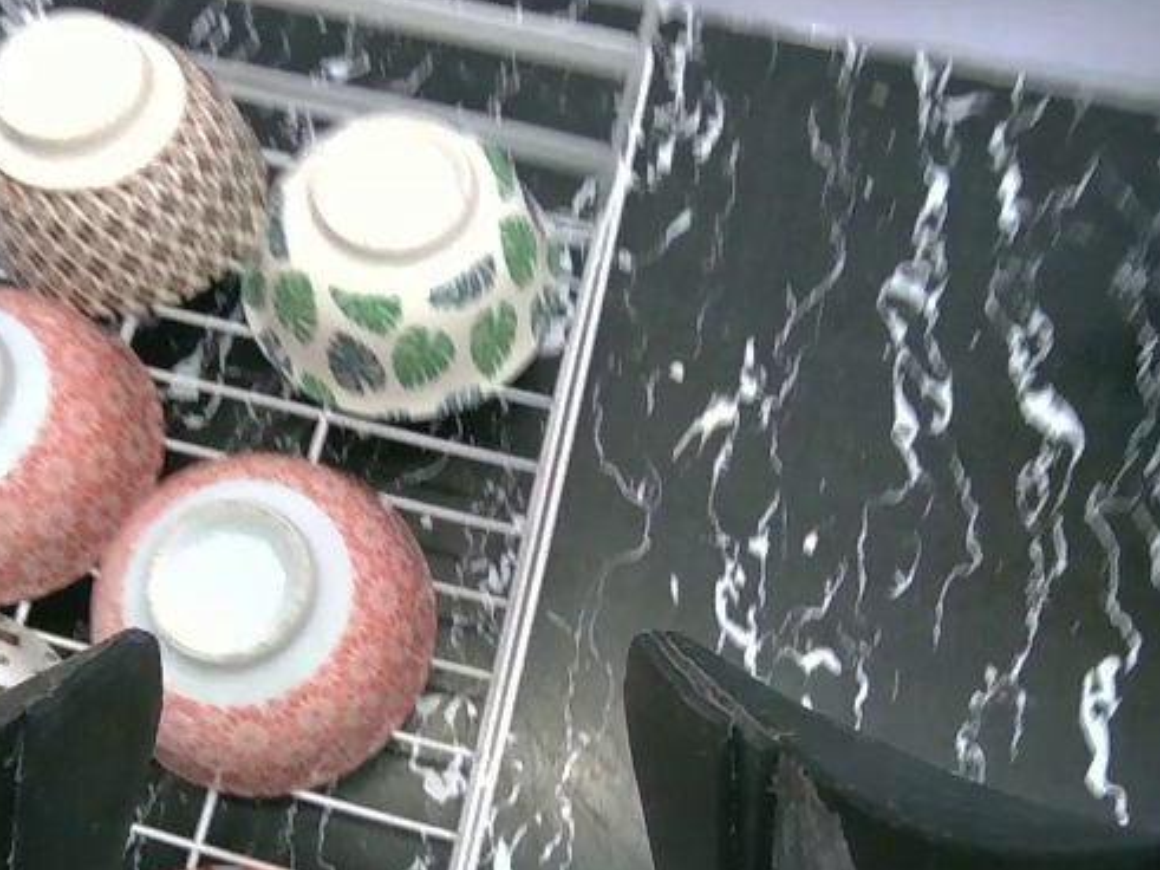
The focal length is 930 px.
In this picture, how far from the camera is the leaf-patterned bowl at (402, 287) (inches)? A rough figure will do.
~12 inches

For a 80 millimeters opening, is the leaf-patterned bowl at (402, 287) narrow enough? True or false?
False

